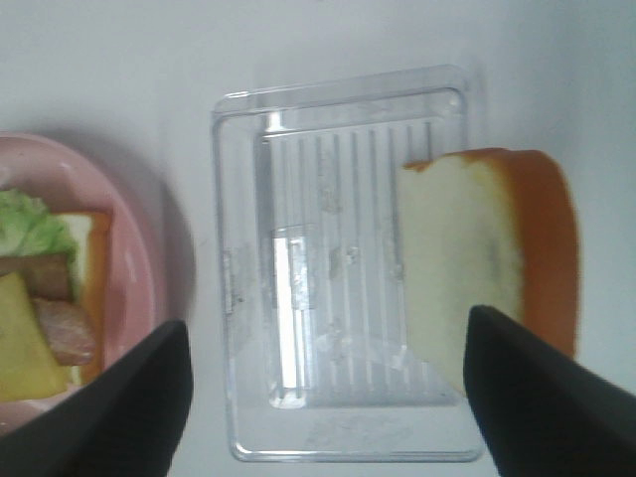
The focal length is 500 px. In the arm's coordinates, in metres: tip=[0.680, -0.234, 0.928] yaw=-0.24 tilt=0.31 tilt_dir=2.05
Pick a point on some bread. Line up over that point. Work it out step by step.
Bread: at (489, 226)
Where the gripper would land: (374, 233)
Gap right in the picture ≈ 0.048 m
Gap up in the picture ≈ 0.022 m
Picture right, in the arm's axes = (cos(yaw), sin(yaw)) = (cos(-0.24), sin(-0.24)) = (0.971, -0.238)
Picture up, in the arm's axes = (-sin(yaw), cos(yaw)) = (0.238, 0.971)
Move = gap right × picture right + gap up × picture up = 0.048 × (0.971, -0.238) + 0.022 × (0.238, 0.971) = (0.052, 0.010) m
New position = tip + move = (0.680, -0.234) + (0.052, 0.010) = (0.732, -0.224) m
Distance to move = √(0.052² + 0.010²) = 0.053 m
Lined up to begin with (within 0.02 m)? 0.053 ≥ 0.02, so no
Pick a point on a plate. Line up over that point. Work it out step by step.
Plate: at (38, 166)
Where the gripper would land: (374, 233)
Gap right in the picture ≈ -0.221 m
Gap up in the picture ≈ 0.037 m
Picture right, in the arm's axes = (cos(yaw), sin(yaw)) = (cos(-0.24), sin(-0.24)) = (0.971, -0.238)
Picture up, in the arm's axes = (-sin(yaw), cos(yaw)) = (0.238, 0.971)
Move = gap right × picture right + gap up × picture up = -0.221 × (0.971, -0.238) + 0.037 × (0.238, 0.971) = (-0.206, 0.089) m
New position = tip + move = (0.680, -0.234) + (-0.206, 0.089) = (0.474, -0.145) m
Distance to move = √((-0.206)² + 0.089²) = 0.224 m
Lined up to begin with (within 0.02 m)? 0.224 ≥ 0.02, so no
